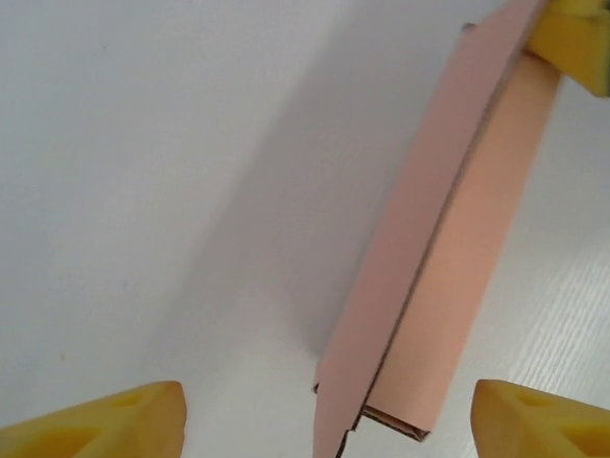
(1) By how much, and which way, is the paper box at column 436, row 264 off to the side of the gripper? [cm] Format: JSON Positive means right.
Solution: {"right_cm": 3.9}
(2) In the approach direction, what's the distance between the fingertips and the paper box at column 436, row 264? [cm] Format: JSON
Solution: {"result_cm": 5.5}
